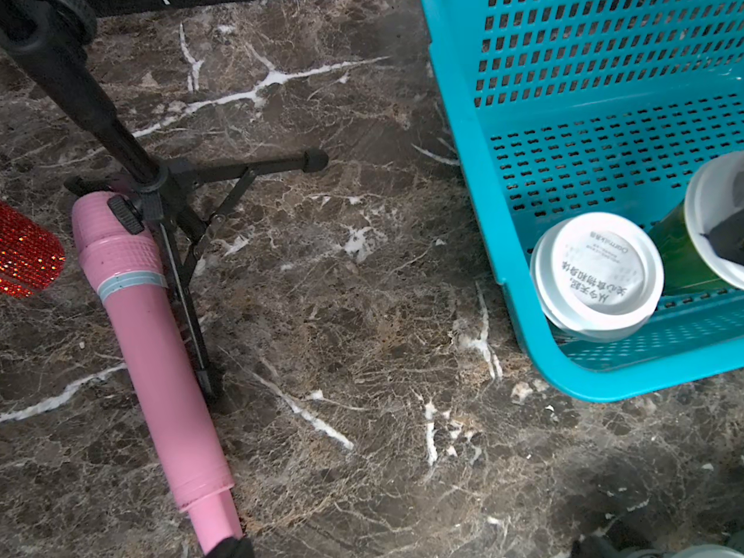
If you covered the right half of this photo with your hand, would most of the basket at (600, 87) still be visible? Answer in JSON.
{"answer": "no"}
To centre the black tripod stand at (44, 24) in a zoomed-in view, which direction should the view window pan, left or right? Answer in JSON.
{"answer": "left"}
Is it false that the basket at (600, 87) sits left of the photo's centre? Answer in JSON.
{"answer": "yes"}
